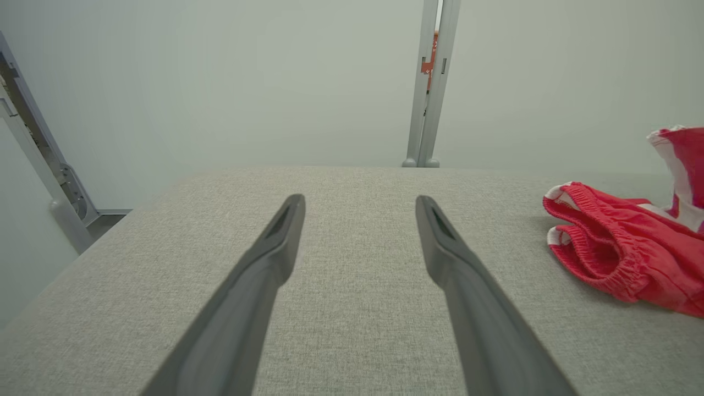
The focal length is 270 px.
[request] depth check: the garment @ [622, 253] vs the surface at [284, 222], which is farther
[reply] the garment @ [622, 253]
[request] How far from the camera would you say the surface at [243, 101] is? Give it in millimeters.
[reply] approx. 666 mm
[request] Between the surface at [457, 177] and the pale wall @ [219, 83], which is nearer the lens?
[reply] the surface at [457, 177]
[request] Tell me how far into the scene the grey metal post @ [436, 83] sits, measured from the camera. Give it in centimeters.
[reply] approx. 65.2 cm
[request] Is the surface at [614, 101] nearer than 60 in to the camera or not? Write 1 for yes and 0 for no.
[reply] 1
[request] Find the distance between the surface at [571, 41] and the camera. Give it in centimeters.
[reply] approx. 59.9 cm
